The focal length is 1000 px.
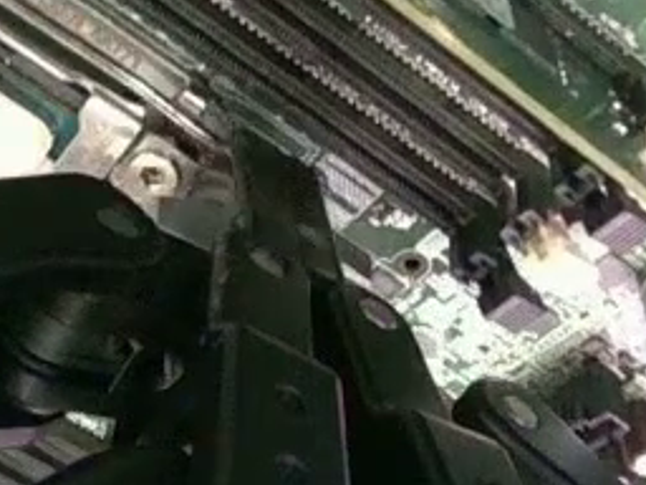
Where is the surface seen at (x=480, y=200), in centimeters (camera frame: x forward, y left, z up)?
(15.8, -2.4, 0.6)

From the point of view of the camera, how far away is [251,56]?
0.147 meters

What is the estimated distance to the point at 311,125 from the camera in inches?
6.11

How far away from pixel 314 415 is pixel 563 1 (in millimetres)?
77

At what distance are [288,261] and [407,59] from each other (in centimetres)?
3.9

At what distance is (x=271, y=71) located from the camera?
14.9 centimetres

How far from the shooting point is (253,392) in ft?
0.292

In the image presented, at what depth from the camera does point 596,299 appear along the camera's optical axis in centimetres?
17.4

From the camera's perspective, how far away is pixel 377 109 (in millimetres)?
152

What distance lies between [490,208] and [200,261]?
0.052m

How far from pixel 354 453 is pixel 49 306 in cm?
3.6

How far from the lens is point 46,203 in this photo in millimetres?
107

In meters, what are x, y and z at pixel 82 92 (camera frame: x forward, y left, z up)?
(0.151, 0.037, 0.023)

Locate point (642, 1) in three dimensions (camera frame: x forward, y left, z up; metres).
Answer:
(0.141, -0.043, 0.033)

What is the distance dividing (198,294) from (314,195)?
3.5 cm

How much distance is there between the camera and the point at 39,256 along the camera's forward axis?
0.097 metres

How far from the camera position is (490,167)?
15.5cm
